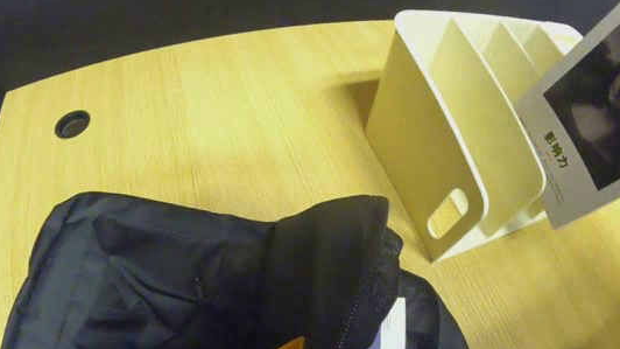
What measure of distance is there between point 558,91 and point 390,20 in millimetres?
455

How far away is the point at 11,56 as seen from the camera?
1.339ft

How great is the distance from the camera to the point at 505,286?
396 mm

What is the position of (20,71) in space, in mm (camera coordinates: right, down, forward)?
(-475, -205, 458)

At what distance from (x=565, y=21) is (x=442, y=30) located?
51.0cm

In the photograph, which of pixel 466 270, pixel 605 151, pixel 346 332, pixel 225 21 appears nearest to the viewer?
pixel 346 332

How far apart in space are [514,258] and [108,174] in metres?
0.539

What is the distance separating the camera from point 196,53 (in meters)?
0.586

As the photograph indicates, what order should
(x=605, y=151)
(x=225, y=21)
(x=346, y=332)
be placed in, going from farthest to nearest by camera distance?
(x=225, y=21)
(x=605, y=151)
(x=346, y=332)

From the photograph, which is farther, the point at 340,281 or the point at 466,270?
the point at 466,270

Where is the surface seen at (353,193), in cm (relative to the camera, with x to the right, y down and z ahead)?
(5.4, 2.6, 45.5)

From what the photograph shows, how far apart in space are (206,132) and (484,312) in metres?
0.437

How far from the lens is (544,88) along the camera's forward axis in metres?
0.343

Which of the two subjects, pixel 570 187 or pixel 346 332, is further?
pixel 570 187

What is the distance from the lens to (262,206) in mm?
430

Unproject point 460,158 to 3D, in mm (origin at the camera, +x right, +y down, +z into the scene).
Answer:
(137, -19, 320)

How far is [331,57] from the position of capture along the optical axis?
612mm

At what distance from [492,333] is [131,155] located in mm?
516

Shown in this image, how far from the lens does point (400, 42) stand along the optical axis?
36.8 centimetres

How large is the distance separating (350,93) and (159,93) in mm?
293

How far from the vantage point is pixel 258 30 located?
62.7cm

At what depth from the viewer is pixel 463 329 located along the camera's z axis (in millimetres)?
360

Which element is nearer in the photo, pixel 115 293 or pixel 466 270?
pixel 115 293
